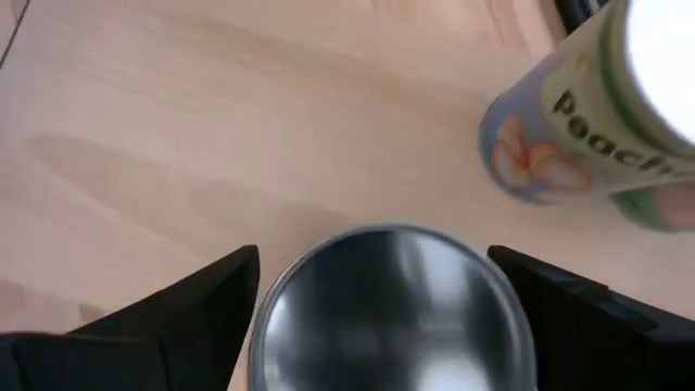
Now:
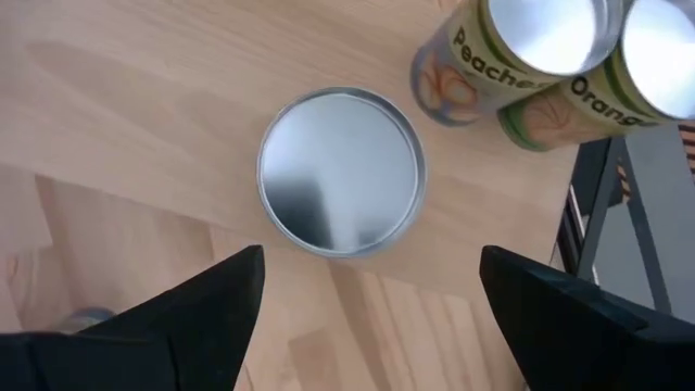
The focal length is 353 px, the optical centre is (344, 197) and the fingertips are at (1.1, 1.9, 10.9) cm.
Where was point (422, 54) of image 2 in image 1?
[498, 117]
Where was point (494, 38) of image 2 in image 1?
[643, 116]
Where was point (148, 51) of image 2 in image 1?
[157, 137]
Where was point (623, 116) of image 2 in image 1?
out of view
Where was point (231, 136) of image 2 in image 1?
[249, 231]
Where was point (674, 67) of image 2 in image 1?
out of view
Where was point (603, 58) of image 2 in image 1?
out of view
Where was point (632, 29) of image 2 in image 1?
out of view
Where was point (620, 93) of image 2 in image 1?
out of view
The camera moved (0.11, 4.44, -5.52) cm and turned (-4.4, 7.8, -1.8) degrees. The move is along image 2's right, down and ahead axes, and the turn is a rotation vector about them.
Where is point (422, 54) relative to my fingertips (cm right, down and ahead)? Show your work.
Match in image 1: (498, 117)
Lens distortion: small
With the camera's turn undone = (498, 117) rotated by (4.4, -7.8, 1.8) degrees = (449, 97)
Parallax in y = 97 - 54 = 43 px
Pixels from centre = 97 - 197 = -100 px
Depth = (focal length * move down - pixels from centre * move ahead) / parallax = (353 * 4.44 - (-100) * (-5.52)) / 43 = (1567.32 - 552) / 43 = 1015.32 / 43 = 23.6 cm
Right of the camera = (x - centre x) * depth / focal length = (422 - 344) * 23.6 / 353 = 5.2 cm
Down from the camera = (y - centre y) * depth / focal length = (54 - 197) * 23.6 / 353 = -9.6 cm
Offset = (right, down, depth) - fingertips = (5.2, -9.6, 23.6) - (1.1, 1.9, 10.9) = (4.1, -11.5, 12.7) cm
Between the fingers? no
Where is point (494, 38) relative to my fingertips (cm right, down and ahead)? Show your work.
Match in image 1: (643, 116)
Lens distortion: small
With the camera's turn undone = (643, 116) rotated by (4.4, -7.8, 1.8) degrees = (576, 104)
Parallax in x = 576 - 494 = 82 px
Pixels from centre = 576 - 344 = 232 px
Depth = (focal length * move right - pixels from centre * move ahead) / parallax = (353 * 0.11 - 232 * (-5.52)) / 82 = (38.83 - (-1280.64)) / 82 = 1319.47 / 82 = 16.1 cm
Right of the camera = (x - centre x) * depth / focal length = (494 - 344) * 16.1 / 353 = 6.8 cm
Down from the camera = (y - centre y) * depth / focal length = (38 - 197) * 16.1 / 353 = -7.3 cm
Offset = (right, down, depth) - fingertips = (6.8, -7.3, 16.1) - (1.1, 1.9, 10.9) = (5.7, -9.2, 5.2) cm
Between the fingers? no
